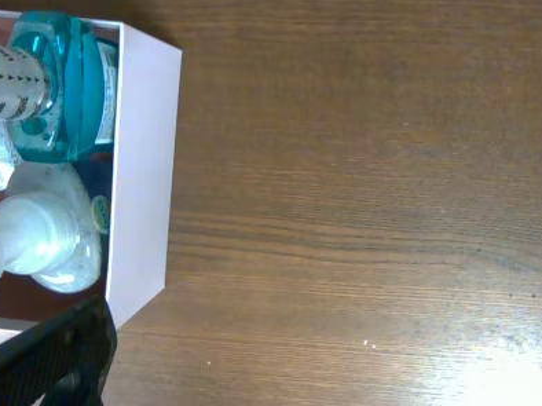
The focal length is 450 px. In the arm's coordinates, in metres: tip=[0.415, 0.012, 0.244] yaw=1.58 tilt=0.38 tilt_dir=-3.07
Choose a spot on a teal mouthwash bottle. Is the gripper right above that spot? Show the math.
Teal mouthwash bottle: at (39, 83)
Spot straight below the gripper: (338, 186)
Offset right in the image ≈ -0.137 m
Offset up in the image ≈ 0.064 m
Image right, in the arm's axes = (cos(yaw), sin(yaw)) = (cos(1.58), sin(1.58)) = (-0.009, 1.000)
Image up, in the arm's axes = (-sin(yaw), cos(yaw)) = (-1.000, -0.009)
Move = offset right · image right + offset up · image up = -0.137 · (-0.009, 1.000) + 0.064 · (-1.000, -0.009) = (-0.063, -0.138) m
Target = tip + move = (0.415, 0.012) + (-0.063, -0.138) = (0.352, -0.126) m
Length of the move = √((-0.063)² + (-0.138)²) = 0.152 m
Lined up (within 0.02 m)? 0.152 ≥ 0.02, so no
